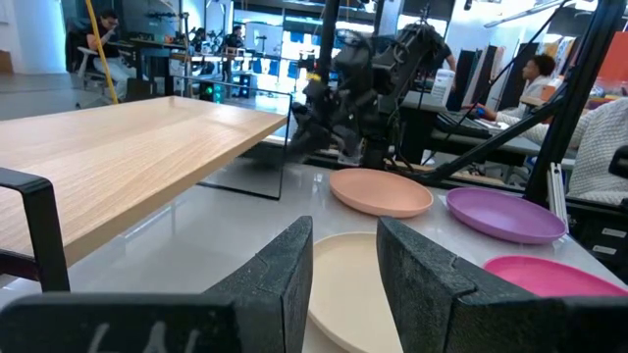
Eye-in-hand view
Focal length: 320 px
**distance from camera to the surface at x=404, y=145?**
106.2 cm

**Estimate the camera's range to the surface at x=172, y=122.**
38.1 cm

**Is the surface at x=153, y=217 less than 80 cm from the camera? Yes or no?**
Yes

**Is the surface at x=543, y=306 in front of the surface at x=182, y=20, as seen from the camera? Yes or no?**
Yes

**Checking: how far is the surface at x=77, y=216 from my camera right now?**
17.1 cm

**Looking at this photo, what's the depth of the surface at x=208, y=39?**
418.4 cm

**How far apart, point to point, are the surface at x=182, y=20 and the surface at x=172, y=122?**
397.8 cm

